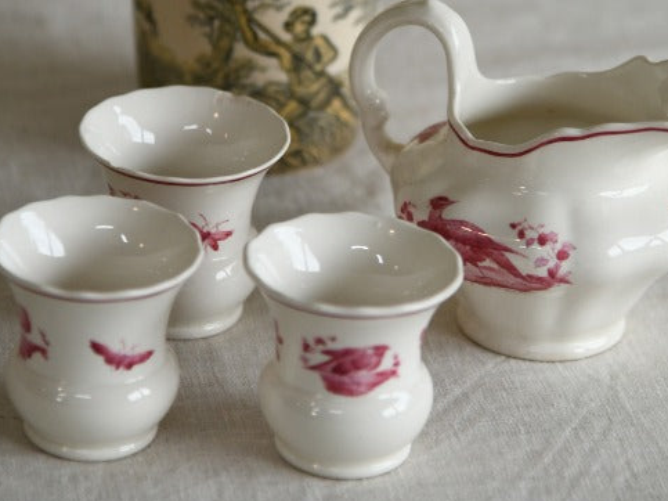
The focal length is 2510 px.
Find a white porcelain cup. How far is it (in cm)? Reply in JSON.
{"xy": [94, 320], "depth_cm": 66.3}
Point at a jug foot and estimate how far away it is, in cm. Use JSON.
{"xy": [540, 343], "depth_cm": 73.9}
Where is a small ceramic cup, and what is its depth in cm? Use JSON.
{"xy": [350, 336], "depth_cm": 66.2}
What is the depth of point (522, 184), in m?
0.714
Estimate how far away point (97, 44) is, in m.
0.929
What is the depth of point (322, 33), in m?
0.813
